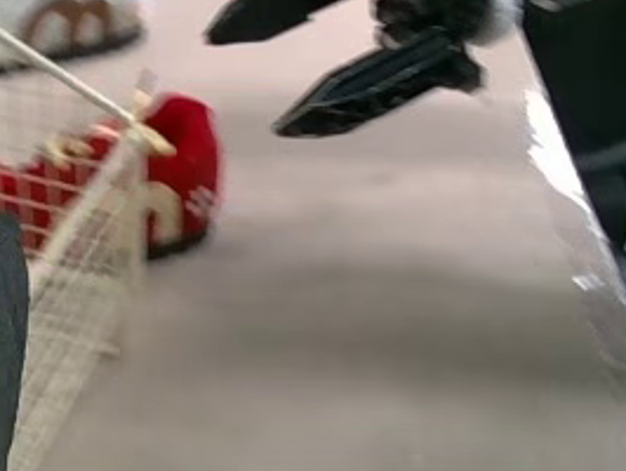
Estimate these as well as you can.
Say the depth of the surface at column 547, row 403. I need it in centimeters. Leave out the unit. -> 39.4
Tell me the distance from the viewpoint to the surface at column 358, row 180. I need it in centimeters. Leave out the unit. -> 50.8
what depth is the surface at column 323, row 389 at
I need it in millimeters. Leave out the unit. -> 383
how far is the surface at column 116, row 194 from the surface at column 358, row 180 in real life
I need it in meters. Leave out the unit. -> 0.182
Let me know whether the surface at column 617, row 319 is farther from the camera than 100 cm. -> no
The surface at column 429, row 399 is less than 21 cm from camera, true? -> no
